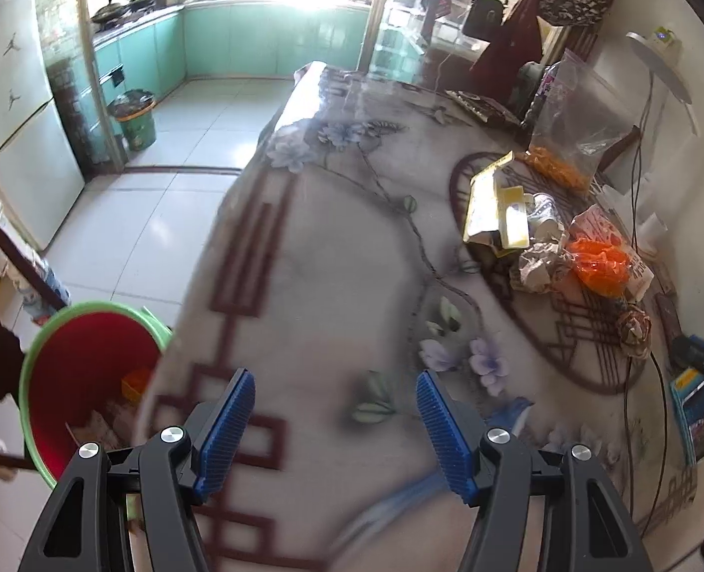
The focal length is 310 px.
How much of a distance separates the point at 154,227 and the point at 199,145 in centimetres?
64.9

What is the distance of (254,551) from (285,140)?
0.418 meters

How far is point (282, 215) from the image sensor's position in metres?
0.284

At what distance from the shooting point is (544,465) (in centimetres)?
6.4

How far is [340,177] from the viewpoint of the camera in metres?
0.331

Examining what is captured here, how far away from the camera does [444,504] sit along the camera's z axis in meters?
0.174

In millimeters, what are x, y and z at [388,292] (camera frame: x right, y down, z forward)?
(32, 5, 261)

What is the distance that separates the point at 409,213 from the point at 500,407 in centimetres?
21.3

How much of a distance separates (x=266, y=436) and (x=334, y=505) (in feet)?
0.217

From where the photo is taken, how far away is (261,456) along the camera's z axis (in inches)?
6.81

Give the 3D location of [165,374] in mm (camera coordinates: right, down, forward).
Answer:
(-138, 65, 191)

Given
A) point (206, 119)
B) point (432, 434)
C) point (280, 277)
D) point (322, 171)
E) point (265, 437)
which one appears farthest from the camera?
point (206, 119)

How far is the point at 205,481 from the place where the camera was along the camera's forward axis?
6.0 cm

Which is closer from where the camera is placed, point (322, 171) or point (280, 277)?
point (280, 277)

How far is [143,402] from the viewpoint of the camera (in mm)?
189

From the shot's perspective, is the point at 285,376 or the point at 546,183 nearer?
the point at 285,376

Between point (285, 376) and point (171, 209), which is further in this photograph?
point (171, 209)

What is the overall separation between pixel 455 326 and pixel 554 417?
139mm

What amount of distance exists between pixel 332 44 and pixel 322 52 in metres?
0.108

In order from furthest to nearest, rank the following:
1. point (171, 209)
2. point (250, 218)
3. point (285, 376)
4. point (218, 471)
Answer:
point (171, 209) > point (250, 218) > point (285, 376) > point (218, 471)

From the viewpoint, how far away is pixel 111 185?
3.958 feet

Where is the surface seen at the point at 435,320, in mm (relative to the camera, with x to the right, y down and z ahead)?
(72, 29, 255)

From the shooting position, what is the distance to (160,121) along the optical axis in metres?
1.575
